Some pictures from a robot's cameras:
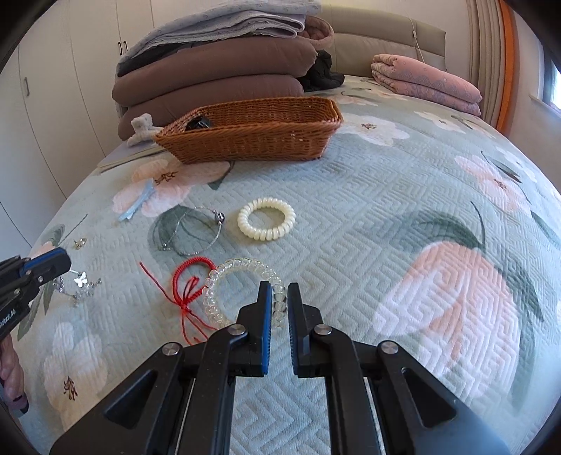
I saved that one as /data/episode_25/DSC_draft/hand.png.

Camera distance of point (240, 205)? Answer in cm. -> 23.2
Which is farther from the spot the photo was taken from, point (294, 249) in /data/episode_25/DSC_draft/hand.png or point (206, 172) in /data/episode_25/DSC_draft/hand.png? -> point (206, 172) in /data/episode_25/DSC_draft/hand.png
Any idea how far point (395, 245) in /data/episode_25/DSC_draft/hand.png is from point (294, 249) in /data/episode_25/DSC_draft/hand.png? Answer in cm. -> 9.5
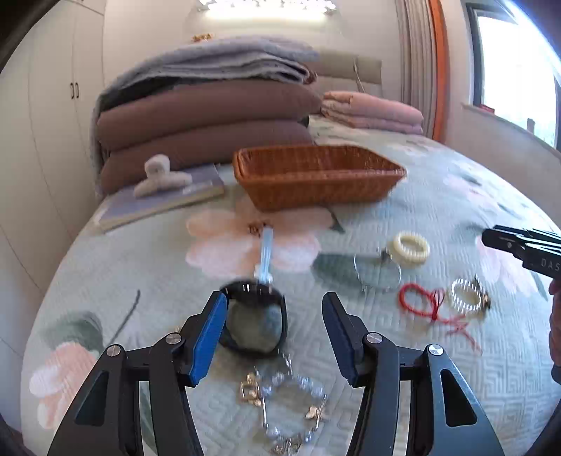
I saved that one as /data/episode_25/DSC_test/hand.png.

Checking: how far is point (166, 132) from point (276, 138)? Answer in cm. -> 28.8
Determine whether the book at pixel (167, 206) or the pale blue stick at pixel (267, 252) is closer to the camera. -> pale blue stick
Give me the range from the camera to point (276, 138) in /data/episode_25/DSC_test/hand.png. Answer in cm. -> 52.5
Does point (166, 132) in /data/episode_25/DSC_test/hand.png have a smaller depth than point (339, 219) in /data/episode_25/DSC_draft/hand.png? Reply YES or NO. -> NO.
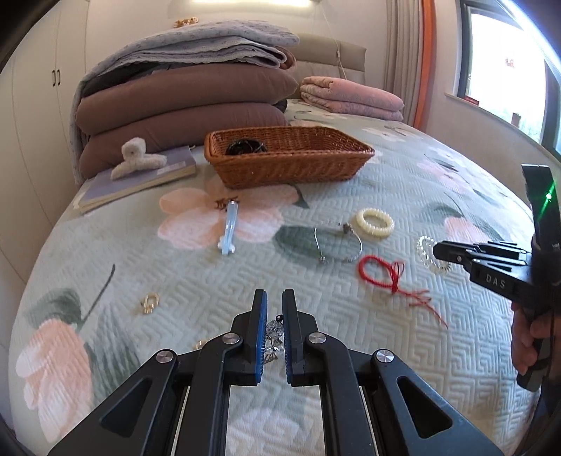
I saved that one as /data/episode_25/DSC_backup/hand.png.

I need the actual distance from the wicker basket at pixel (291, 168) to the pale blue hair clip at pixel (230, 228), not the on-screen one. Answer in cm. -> 14.1
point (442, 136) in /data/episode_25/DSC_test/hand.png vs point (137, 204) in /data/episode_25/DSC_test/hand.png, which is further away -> point (442, 136) in /data/episode_25/DSC_test/hand.png
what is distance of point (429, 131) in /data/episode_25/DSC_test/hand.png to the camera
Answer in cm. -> 148.2
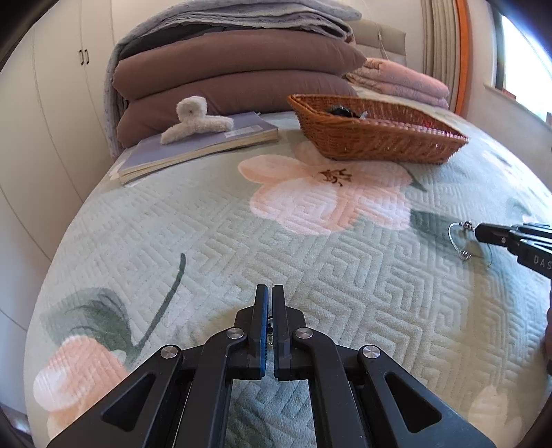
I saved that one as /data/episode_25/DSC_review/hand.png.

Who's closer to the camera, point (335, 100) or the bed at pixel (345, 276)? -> bed at pixel (345, 276)
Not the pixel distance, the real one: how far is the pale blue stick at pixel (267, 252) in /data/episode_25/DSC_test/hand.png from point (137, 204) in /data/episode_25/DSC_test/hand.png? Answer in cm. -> 30.1
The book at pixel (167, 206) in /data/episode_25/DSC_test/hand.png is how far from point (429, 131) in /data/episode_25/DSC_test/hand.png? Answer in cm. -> 222.7
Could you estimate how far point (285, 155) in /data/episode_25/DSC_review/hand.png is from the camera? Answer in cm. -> 27.3
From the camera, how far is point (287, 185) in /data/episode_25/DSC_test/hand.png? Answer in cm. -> 28.1
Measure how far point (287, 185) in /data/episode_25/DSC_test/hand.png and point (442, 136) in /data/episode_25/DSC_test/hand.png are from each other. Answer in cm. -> 214.2
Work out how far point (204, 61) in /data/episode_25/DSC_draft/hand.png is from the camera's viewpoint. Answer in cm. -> 40.7
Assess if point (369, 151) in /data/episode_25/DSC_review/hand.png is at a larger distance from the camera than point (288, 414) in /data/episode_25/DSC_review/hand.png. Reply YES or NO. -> YES.
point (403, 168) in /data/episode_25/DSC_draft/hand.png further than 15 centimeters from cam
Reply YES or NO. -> YES.
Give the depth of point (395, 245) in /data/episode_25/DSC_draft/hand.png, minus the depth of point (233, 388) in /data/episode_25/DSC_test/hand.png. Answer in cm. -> 4.3
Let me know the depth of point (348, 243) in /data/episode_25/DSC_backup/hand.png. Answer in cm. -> 24.5
